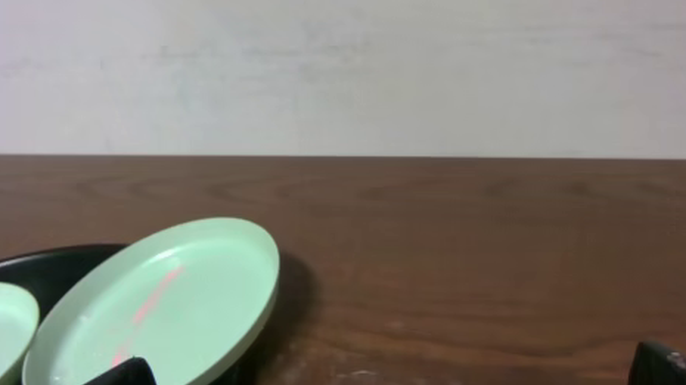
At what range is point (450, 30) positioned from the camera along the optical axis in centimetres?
54.5

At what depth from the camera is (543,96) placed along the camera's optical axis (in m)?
0.551

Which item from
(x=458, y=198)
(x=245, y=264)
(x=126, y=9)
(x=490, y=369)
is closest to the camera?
(x=490, y=369)

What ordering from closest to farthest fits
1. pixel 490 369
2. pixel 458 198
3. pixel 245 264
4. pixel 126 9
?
pixel 490 369
pixel 245 264
pixel 458 198
pixel 126 9

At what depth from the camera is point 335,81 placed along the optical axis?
0.604 m

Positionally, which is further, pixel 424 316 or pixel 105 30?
pixel 105 30

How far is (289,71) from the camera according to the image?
61.2 centimetres

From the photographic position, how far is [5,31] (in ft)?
2.253

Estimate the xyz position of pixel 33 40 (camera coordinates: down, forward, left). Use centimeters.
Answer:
(-20.4, 68.3, 41.5)

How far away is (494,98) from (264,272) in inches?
14.01

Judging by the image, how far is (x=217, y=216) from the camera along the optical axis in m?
0.542

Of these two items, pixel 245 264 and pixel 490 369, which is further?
pixel 245 264

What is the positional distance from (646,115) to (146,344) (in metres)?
0.560

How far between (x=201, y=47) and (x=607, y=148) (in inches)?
20.36

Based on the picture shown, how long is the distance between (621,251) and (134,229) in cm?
48.9

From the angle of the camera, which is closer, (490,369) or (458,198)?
(490,369)

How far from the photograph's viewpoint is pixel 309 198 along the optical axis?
557 millimetres

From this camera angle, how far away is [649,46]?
499 mm

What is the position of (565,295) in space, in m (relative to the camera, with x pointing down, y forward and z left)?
(0.081, 0.362, -0.176)

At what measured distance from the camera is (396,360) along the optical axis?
0.323m

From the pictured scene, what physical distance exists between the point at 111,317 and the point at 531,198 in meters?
0.412

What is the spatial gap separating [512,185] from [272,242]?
29.7 centimetres

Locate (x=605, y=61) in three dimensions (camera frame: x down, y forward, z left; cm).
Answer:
(-14.7, 51.7, -29.3)
